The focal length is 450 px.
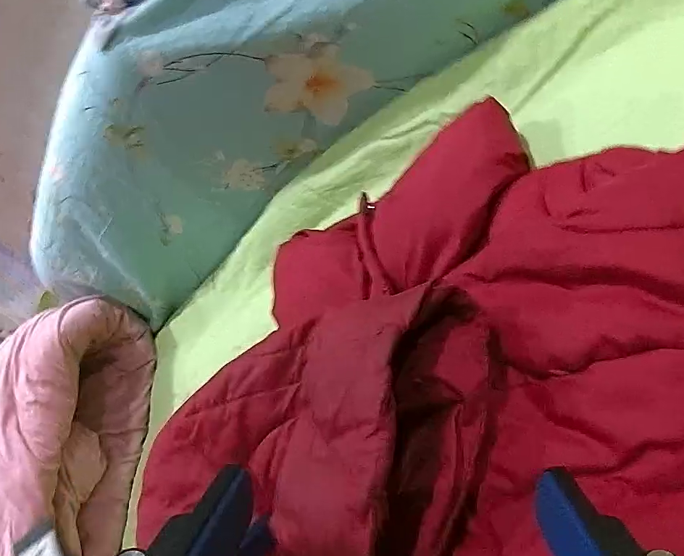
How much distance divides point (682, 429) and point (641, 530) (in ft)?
0.112

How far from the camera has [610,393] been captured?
126 millimetres

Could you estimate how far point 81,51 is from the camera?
45.4 centimetres

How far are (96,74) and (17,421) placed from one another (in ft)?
1.752

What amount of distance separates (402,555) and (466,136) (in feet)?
0.812

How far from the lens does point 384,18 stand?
13.66 inches

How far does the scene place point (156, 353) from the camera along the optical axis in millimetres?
784

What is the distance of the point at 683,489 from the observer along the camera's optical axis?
9.4 centimetres

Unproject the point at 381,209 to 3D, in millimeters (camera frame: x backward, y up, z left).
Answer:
(-323, 50, -28)

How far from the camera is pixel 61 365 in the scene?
615mm

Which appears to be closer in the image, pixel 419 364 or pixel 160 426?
pixel 419 364

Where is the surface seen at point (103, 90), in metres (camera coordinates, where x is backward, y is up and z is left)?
(-0.438, 0.228, 0.280)

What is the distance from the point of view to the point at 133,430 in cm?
71.0

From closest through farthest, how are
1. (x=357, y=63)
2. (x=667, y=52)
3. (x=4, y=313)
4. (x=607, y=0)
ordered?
(x=667, y=52)
(x=607, y=0)
(x=357, y=63)
(x=4, y=313)

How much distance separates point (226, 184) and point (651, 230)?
47.7 cm

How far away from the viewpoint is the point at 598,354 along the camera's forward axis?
0.434 feet

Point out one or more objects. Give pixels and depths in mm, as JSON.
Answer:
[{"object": "pink quilt", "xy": [40, 427], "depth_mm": 553}]

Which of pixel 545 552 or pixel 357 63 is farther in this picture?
pixel 357 63
